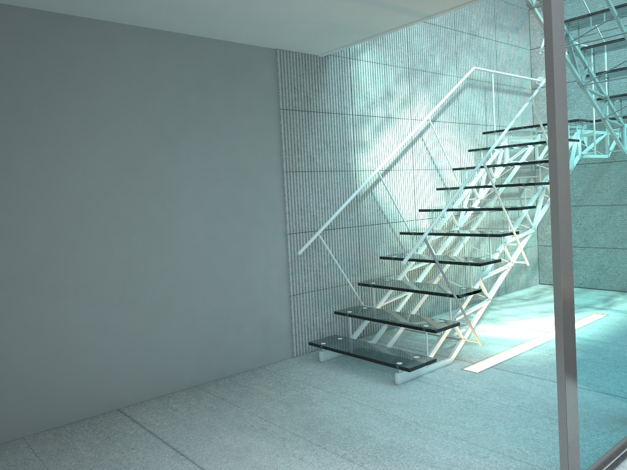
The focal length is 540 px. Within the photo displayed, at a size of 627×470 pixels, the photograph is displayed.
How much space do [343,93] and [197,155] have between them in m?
1.26

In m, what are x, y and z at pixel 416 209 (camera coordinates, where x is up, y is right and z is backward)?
(0.05, 0.82, -4.36)

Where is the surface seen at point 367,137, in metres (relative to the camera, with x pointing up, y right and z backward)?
(0.58, 0.40, -4.00)

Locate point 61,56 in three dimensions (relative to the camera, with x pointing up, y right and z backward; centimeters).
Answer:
(78, -123, -264)

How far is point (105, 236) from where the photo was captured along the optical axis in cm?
277

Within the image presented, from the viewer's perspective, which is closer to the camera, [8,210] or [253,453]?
[253,453]

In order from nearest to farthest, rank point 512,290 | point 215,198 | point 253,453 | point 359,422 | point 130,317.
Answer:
point 253,453
point 359,422
point 130,317
point 215,198
point 512,290

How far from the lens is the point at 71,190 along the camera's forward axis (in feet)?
8.76

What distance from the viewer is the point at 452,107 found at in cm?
471

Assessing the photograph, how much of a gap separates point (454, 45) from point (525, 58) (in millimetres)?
1233

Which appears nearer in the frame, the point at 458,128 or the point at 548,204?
the point at 548,204

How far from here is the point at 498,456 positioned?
2.10m

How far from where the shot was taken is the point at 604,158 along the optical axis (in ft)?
6.54

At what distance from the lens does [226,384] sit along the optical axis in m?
3.09

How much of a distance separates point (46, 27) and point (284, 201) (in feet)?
5.38

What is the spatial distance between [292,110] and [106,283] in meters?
1.60

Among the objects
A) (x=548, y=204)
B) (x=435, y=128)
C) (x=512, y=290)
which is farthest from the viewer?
(x=512, y=290)

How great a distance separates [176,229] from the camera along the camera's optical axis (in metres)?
3.03

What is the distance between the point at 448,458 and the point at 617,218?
3.71 feet

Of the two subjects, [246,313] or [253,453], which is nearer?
[253,453]

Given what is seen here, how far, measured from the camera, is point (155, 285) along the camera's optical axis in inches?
116

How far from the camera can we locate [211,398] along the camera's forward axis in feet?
9.47

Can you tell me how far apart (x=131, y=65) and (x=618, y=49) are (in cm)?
228
